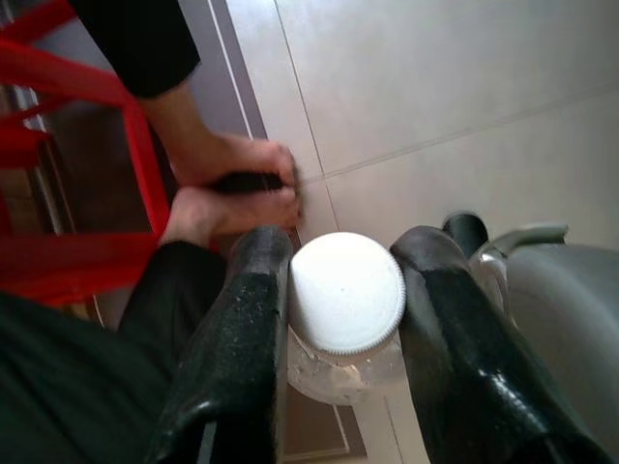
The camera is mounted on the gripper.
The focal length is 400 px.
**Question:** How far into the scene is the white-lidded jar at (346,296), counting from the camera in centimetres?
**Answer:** 8.4 centimetres

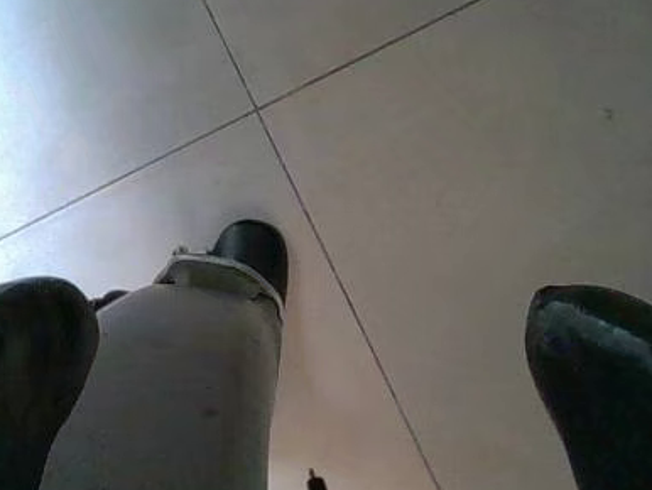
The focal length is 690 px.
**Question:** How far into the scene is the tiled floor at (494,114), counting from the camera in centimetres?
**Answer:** 59.5 centimetres

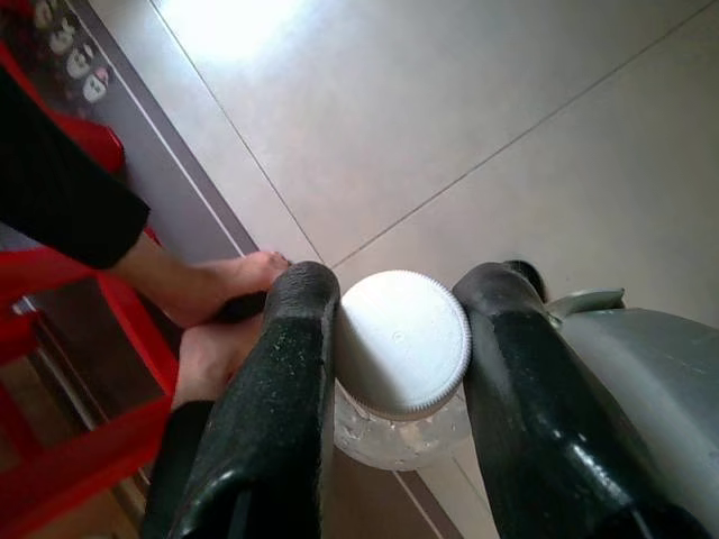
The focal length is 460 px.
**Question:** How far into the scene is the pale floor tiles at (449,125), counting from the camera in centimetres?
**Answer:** 61.5 centimetres

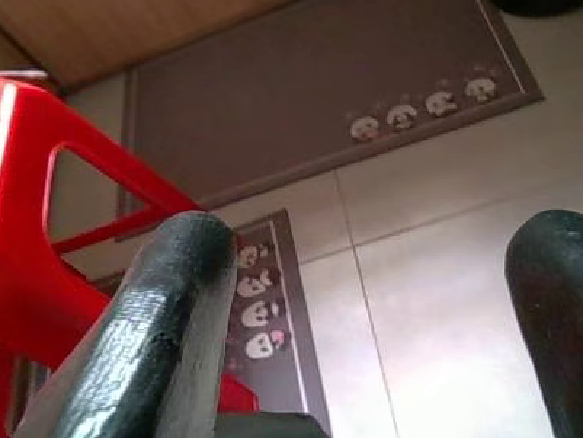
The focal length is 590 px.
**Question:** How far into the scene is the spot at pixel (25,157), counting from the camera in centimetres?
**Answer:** 62.3 centimetres

